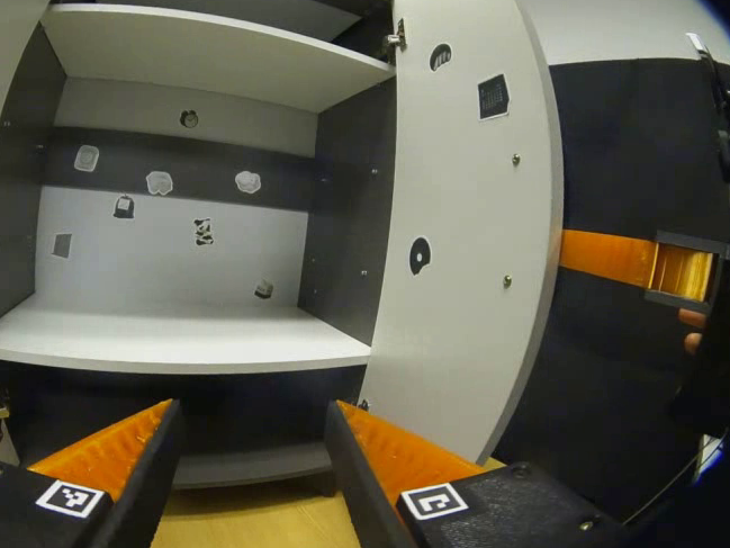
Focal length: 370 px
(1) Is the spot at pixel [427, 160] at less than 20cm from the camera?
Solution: no
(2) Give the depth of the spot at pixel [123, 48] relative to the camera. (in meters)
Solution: 0.324m
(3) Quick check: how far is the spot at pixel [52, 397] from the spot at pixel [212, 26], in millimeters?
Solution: 657mm
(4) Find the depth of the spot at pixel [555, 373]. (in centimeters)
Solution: 97.7cm
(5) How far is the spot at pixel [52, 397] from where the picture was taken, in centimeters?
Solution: 36.9cm
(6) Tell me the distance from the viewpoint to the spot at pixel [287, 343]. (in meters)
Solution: 0.435m
